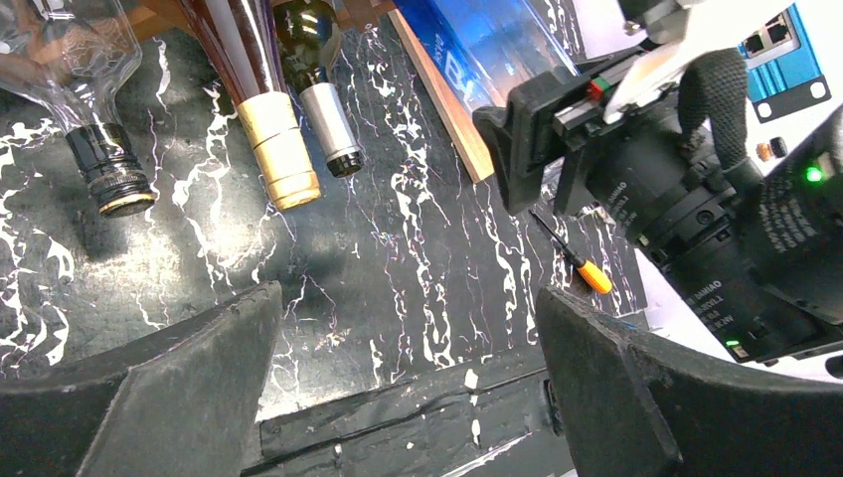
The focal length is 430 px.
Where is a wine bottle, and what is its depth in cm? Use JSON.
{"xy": [69, 44], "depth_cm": 22.7}
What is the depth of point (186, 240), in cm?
32.9
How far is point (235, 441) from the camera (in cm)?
11.2
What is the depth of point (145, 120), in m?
0.329
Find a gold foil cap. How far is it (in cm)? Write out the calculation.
Pixel: (267, 116)
Edge pixels: (260, 94), (298, 204)
Apparent span = sqrt((298 - 260)^2 + (204 - 94)^2) = 116 px
Actual span ≈ 6.3 cm
Distance from the camera = focal length * actual span / apparent span = 430 * 6.3 / 116 = 23.4 cm
